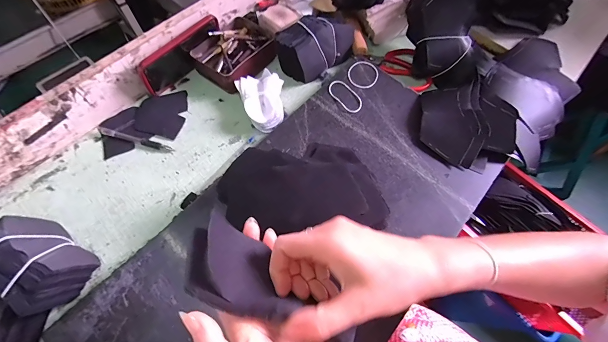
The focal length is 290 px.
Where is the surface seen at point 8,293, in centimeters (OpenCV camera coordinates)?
(-31.2, 12.9, 30.9)

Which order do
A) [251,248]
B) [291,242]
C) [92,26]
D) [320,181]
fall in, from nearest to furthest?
[291,242] → [251,248] → [320,181] → [92,26]

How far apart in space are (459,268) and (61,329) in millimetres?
423

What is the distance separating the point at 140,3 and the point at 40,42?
27.80 inches

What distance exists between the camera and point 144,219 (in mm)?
417

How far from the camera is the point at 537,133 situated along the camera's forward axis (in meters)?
0.476

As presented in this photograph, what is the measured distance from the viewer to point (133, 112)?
1.631 feet

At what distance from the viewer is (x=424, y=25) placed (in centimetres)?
48.9

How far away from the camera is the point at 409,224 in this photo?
39.7cm

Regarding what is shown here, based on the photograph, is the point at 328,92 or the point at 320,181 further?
the point at 328,92

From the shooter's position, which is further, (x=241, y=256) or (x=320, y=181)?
(x=320, y=181)

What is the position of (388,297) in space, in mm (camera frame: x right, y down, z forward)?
(62, 92, 213)

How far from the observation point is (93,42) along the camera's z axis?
1.645 metres

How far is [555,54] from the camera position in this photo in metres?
0.556

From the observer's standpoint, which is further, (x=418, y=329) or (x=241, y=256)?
(x=418, y=329)

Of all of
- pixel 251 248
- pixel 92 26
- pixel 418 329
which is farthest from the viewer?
pixel 92 26

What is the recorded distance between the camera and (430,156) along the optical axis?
0.441m

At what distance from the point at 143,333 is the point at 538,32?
812 millimetres

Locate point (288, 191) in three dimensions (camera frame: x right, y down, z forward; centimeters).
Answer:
(-1.8, 2.4, 33.6)

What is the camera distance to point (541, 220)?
2.052ft

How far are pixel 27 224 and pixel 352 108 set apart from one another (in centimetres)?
47.3

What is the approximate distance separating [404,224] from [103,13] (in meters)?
1.963

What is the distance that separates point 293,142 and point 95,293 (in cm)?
31.7
